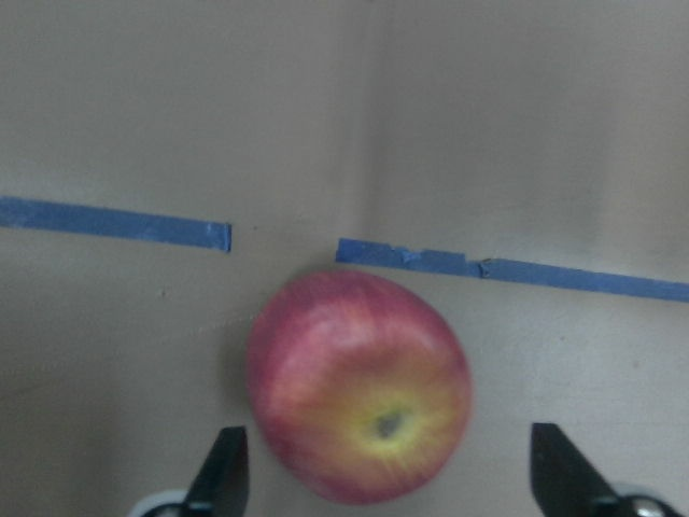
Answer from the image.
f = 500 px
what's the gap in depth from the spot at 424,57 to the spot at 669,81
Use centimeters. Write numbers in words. four centimetres
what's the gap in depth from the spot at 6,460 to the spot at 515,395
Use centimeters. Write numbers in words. six centimetres
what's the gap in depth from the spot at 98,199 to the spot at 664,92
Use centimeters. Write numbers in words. six centimetres
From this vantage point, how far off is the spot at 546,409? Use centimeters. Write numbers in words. twenty-five centimetres
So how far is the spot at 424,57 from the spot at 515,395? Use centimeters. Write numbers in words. sixteen centimetres
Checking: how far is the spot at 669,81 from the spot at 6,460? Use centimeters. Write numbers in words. thirty-three centimetres
